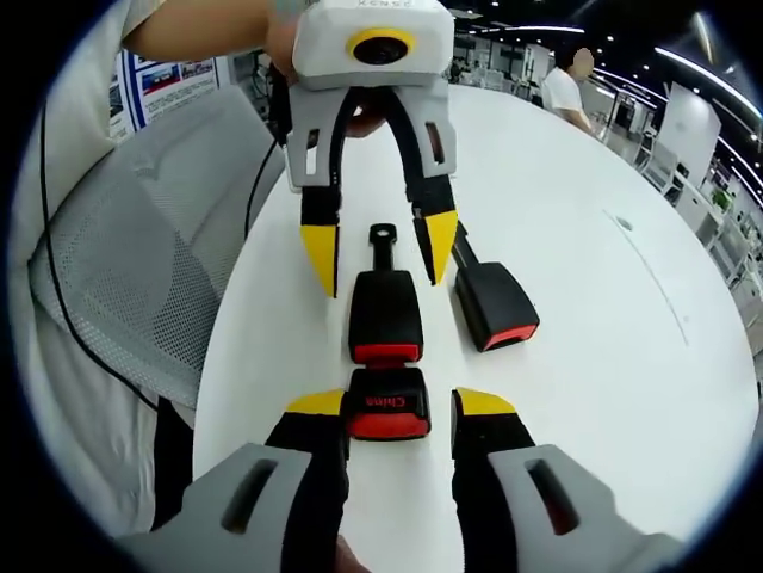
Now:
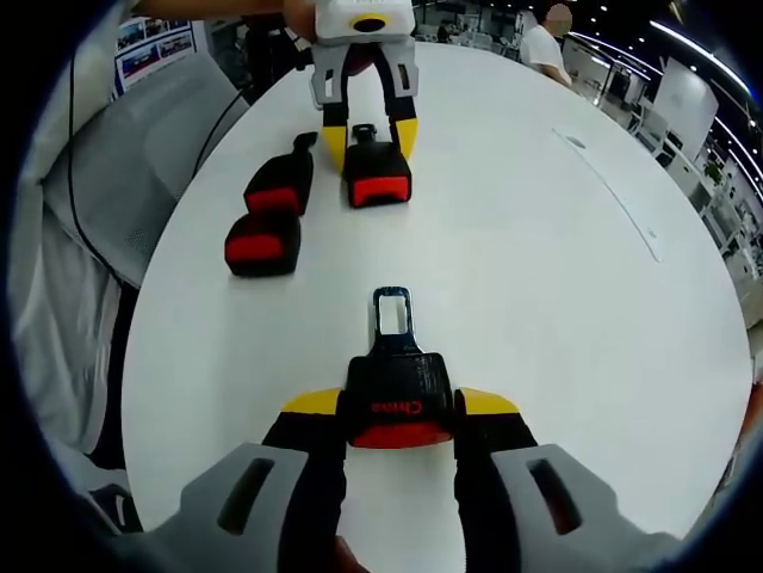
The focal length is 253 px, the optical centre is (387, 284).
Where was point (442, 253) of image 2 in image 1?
[545, 397]
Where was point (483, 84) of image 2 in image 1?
[529, 149]
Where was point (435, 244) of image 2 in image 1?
[540, 388]
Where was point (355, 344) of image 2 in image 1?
hidden
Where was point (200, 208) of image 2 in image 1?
[262, 315]
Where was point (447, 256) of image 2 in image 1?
[549, 399]
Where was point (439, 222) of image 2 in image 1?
[540, 363]
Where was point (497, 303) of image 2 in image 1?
[581, 435]
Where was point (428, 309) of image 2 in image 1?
hidden
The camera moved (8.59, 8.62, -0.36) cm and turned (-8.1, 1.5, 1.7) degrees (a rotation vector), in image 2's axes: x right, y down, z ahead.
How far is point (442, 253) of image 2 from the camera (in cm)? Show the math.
Same point in image 1: (545, 397)
Lens distortion: too large to triangulate
Estimated depth ≈ 17.8 cm
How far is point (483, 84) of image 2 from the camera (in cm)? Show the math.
Same point in image 1: (529, 149)
Lens distortion: too large to triangulate
Estimated depth ≈ 43.7 cm
